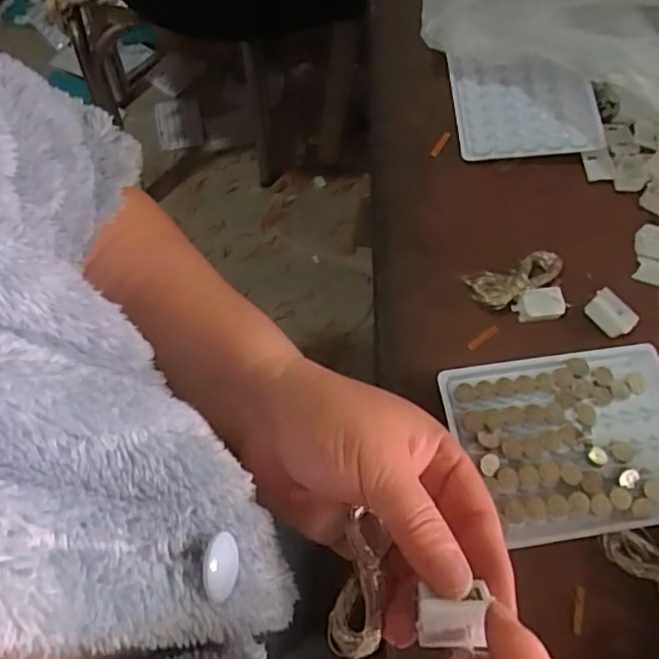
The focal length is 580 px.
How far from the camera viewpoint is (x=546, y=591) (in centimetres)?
31.1

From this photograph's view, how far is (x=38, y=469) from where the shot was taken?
174 mm

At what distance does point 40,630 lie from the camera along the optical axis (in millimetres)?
154

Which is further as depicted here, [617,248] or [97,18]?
[97,18]

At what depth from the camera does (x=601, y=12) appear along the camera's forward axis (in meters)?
0.334

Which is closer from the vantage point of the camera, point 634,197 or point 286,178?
point 634,197

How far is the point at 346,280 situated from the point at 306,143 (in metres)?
0.367

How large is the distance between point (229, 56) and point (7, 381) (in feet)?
4.092

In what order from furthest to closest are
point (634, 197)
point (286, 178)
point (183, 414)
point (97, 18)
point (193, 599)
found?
1. point (286, 178)
2. point (97, 18)
3. point (634, 197)
4. point (183, 414)
5. point (193, 599)

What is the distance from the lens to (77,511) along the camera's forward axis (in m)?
0.174

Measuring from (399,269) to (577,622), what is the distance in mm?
209

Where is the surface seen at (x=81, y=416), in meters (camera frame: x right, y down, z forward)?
(-0.076, 0.026, 0.174)

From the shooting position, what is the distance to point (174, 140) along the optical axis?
1.236 metres

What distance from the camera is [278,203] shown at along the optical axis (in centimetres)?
120.2

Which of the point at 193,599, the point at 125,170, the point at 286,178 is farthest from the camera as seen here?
the point at 286,178

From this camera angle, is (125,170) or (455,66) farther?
(455,66)

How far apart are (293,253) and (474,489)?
970 mm

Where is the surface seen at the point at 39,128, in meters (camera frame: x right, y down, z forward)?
(-0.125, -0.087, 0.239)

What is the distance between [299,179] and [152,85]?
423 mm

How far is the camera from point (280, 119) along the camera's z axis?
1294 millimetres

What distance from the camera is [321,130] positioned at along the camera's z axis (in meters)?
1.300

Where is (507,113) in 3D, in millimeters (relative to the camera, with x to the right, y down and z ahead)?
(125, -152, 402)

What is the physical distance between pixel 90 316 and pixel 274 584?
122mm
